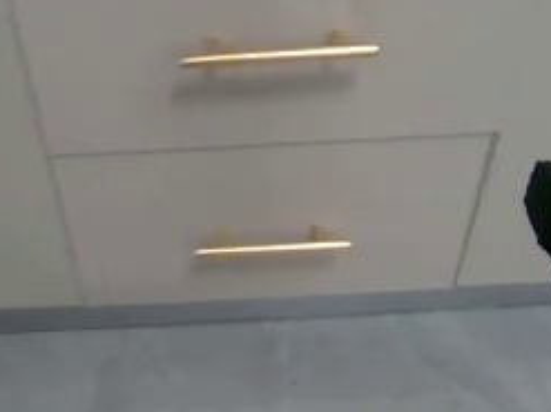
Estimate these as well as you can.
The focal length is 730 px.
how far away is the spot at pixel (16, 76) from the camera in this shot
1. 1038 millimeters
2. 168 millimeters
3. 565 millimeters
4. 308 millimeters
3.
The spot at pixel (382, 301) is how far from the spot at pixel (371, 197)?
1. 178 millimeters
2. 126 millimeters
1.
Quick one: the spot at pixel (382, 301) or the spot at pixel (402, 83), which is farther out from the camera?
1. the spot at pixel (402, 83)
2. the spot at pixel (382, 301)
2.
